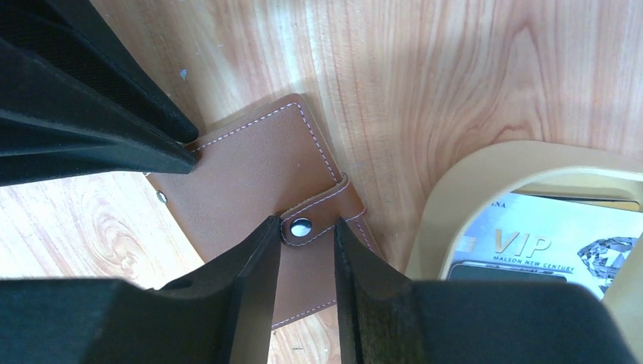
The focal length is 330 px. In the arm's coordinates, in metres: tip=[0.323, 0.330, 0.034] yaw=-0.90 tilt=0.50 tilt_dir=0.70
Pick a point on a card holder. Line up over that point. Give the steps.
Card holder: at (266, 174)
Going straight down, the gripper lands at: (305, 223)
Gap right in the image ≈ -0.018 m
Gap up in the image ≈ 0.023 m
Image right, in the arm's axes = (cos(yaw), sin(yaw)) = (cos(-0.90), sin(-0.90)) = (0.622, -0.783)
Image up, in the arm's axes = (-sin(yaw), cos(yaw)) = (0.783, 0.622)
Move = gap right · image right + gap up · image up = -0.018 · (0.622, -0.783) + 0.023 · (0.783, 0.622) = (0.007, 0.028) m
New position = tip + move = (0.323, 0.330) + (0.007, 0.028) = (0.330, 0.358) m
Distance to move = √(0.007² + 0.028²) = 0.029 m
Lined up to begin with (within 0.02 m)? 0.029 ≥ 0.02, so no
